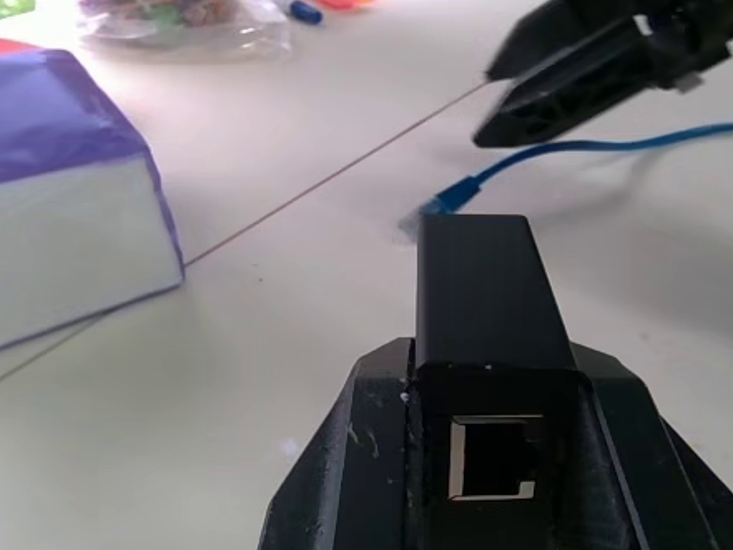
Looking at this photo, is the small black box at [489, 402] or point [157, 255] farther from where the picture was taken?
Point [157, 255].

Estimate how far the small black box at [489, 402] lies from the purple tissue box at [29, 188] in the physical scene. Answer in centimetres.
19.0 cm.

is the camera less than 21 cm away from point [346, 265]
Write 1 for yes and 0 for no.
0

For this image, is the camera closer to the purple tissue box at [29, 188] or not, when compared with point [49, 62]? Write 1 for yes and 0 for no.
1

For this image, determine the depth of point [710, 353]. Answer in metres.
0.220 m.

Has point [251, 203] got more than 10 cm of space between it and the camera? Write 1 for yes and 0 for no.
1

